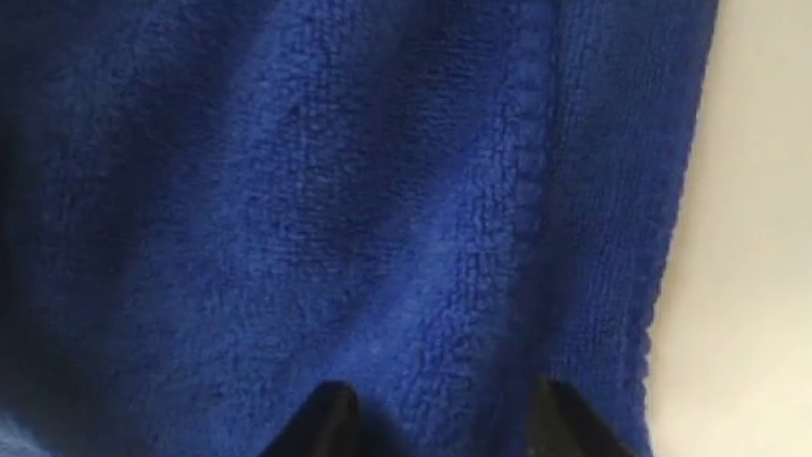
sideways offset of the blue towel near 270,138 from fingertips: Left: 28 millimeters
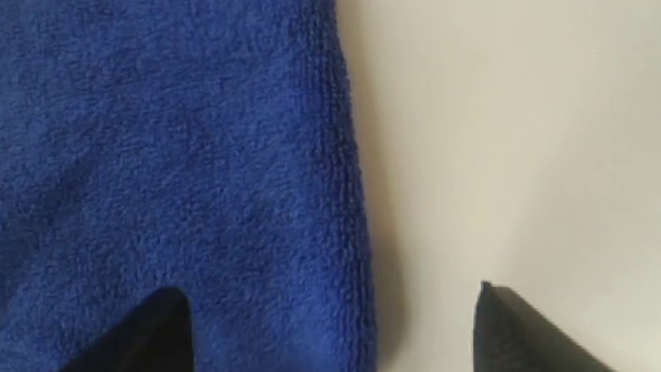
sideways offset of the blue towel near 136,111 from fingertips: Left: 41 millimeters
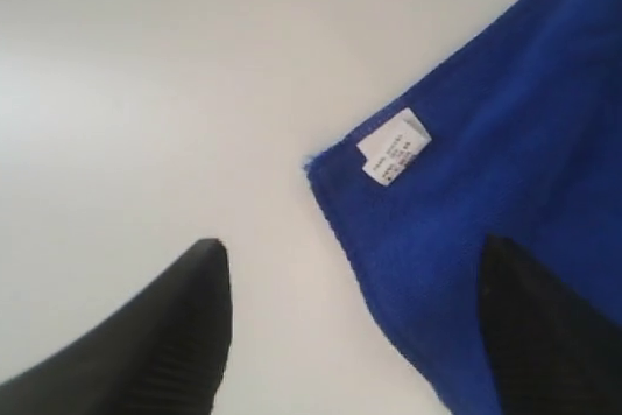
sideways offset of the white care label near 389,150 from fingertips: Right: 19 millimeters
